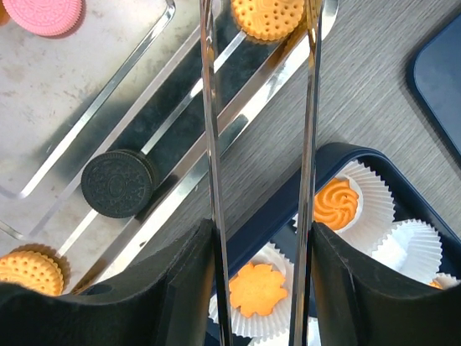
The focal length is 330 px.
how much further forward from the jaw tips to the dotted orange cookie at (x=266, y=8)
Use meters. No need to be exact. Digits only.

0.14

Distance of the smooth orange cookie at (x=256, y=289) from the gripper fingertips, in meters? No need to be exact. Digits only.

0.11

Are you pointing at the dotted orange cookie at (x=266, y=8) closely enough that the miss is under 0.05 meters?

yes

